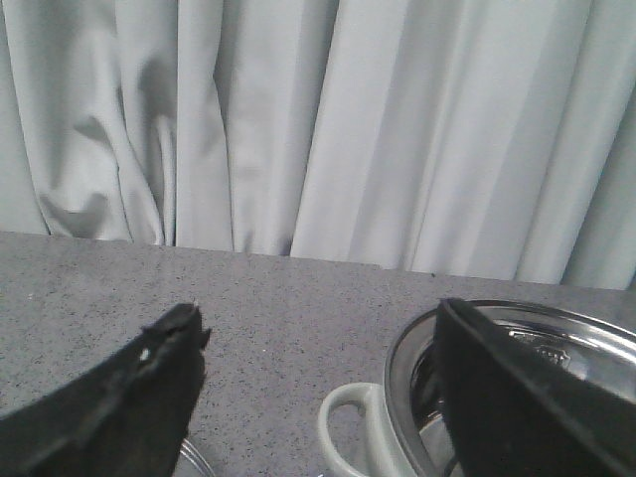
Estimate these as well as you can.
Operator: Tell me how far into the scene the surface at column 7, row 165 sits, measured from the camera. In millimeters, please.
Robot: About 587mm.
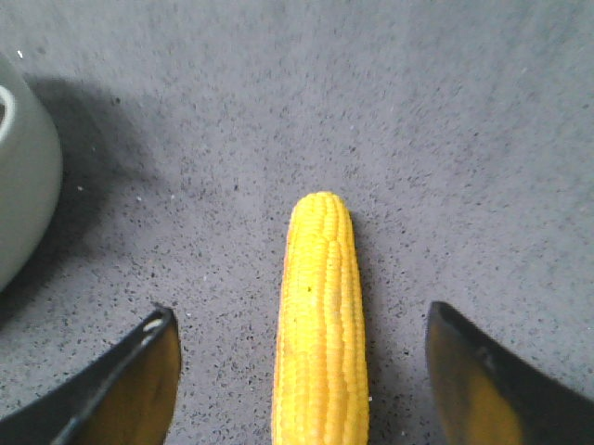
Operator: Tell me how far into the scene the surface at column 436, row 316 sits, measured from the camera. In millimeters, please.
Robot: About 105mm.
